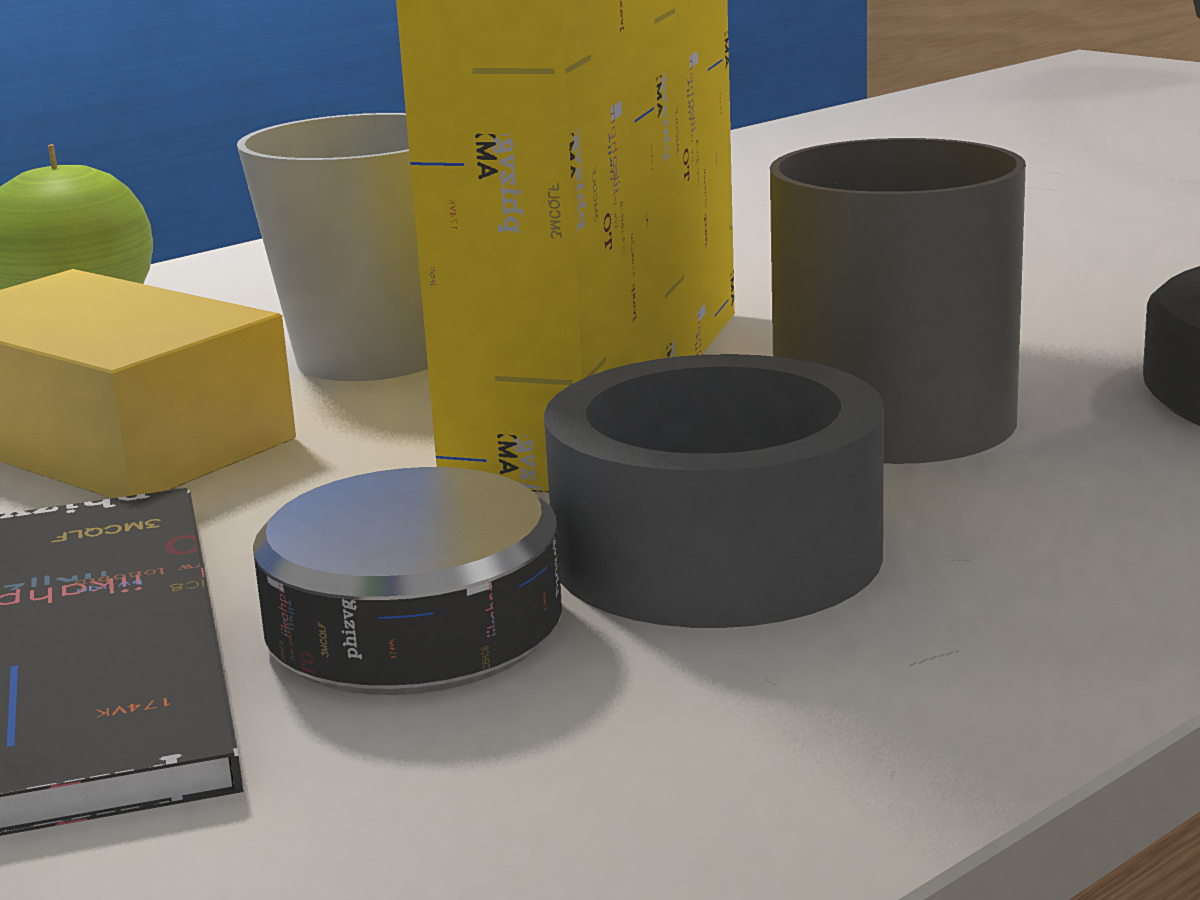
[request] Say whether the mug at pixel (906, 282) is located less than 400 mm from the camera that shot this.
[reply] no
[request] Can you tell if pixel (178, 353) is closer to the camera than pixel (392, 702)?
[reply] no
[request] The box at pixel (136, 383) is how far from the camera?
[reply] 623 mm
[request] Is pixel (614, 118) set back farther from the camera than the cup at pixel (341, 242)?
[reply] no
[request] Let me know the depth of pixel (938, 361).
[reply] 621 mm
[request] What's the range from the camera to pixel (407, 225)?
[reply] 719 mm
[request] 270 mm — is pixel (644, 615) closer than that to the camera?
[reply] no
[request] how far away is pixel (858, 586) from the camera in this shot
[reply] 541 mm
